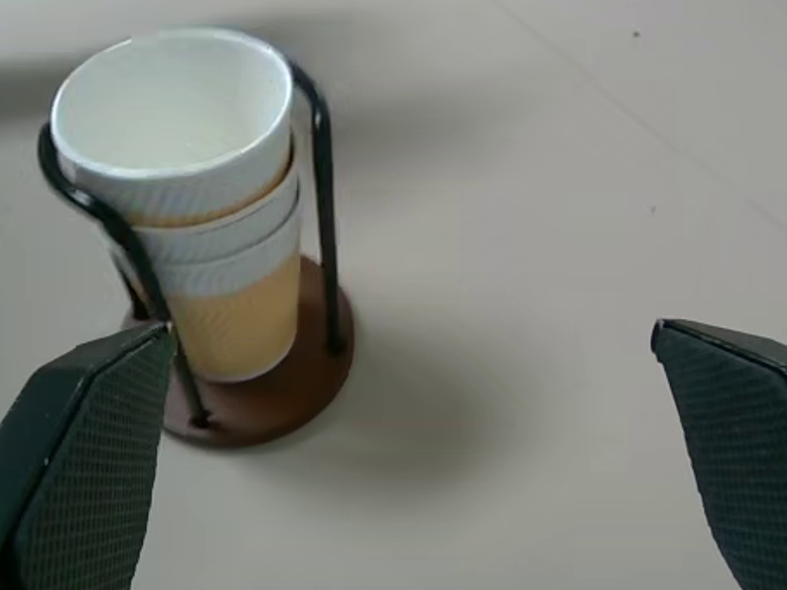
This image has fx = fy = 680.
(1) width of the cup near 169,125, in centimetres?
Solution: ~6.7 cm
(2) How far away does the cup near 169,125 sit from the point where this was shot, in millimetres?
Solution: ~215 mm
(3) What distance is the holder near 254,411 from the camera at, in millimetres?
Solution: ~276 mm
